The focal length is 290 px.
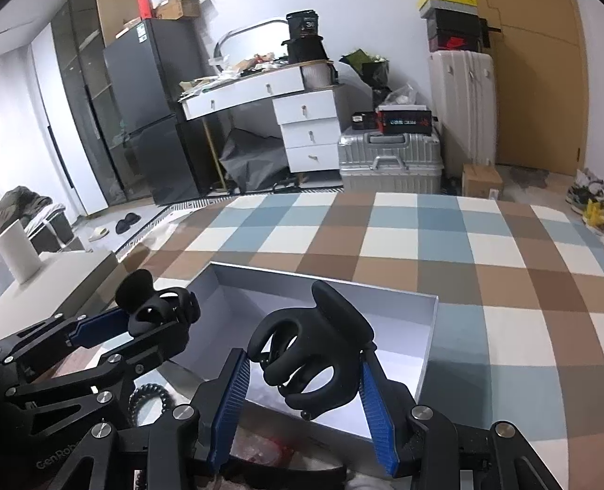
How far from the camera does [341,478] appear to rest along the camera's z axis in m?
0.122

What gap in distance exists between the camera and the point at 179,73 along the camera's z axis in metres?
1.622

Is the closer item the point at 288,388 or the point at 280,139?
the point at 288,388

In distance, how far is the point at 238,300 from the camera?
0.240 metres

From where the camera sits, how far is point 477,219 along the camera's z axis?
331mm

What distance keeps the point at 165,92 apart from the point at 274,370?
1.981 meters

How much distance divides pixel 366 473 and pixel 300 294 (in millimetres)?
132

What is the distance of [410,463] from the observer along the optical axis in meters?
0.053

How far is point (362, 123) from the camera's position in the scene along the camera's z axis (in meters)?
1.285

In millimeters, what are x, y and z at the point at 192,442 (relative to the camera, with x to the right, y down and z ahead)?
(-31, 54, 62)

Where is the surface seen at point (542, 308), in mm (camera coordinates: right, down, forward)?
(223, 50, 194)

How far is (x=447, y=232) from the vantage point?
0.320 meters

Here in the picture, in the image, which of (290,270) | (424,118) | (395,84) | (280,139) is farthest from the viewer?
(280,139)

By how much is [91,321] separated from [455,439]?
193 mm

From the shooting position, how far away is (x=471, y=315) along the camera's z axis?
0.692 ft

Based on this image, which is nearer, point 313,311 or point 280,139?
point 313,311

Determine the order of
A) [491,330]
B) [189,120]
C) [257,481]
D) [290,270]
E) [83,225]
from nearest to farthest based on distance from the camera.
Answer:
[257,481], [491,330], [290,270], [189,120], [83,225]

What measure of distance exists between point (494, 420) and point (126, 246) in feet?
6.492

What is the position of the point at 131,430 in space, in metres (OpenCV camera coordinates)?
(-0.052, 0.054, 0.062)

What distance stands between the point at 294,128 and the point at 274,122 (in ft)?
1.705

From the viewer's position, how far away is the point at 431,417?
0.217 ft

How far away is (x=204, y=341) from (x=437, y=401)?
194mm

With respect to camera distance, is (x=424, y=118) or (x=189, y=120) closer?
(x=424, y=118)
